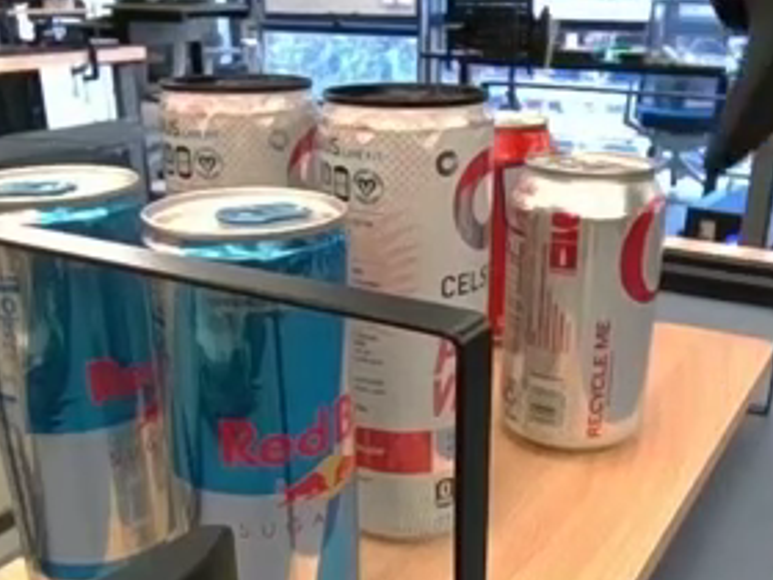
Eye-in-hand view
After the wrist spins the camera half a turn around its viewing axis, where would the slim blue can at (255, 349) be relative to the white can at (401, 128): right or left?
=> Right
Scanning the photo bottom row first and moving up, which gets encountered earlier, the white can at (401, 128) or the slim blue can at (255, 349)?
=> The slim blue can
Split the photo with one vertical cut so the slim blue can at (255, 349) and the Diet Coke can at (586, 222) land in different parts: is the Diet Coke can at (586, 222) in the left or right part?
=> Right
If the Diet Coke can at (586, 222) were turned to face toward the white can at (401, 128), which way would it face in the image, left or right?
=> Left
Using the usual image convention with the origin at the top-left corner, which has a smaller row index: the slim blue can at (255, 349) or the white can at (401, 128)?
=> The white can
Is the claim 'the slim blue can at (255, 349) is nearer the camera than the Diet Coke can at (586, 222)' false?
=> No
